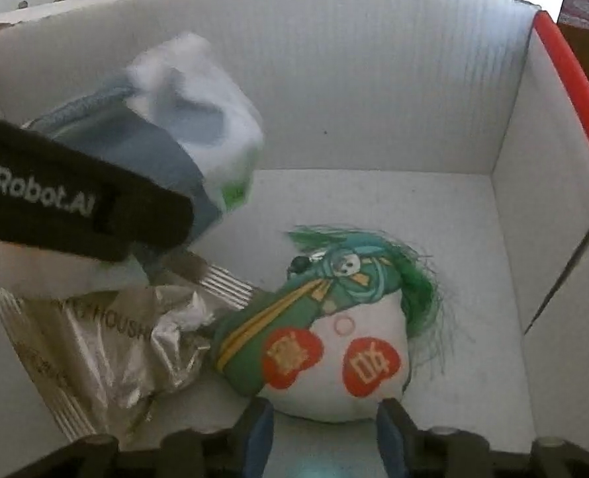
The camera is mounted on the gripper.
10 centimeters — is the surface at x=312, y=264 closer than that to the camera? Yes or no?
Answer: No.
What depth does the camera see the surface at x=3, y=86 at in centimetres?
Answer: 22.4
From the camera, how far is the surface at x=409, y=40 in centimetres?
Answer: 20.4
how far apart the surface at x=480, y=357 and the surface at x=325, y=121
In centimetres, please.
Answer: 13.6
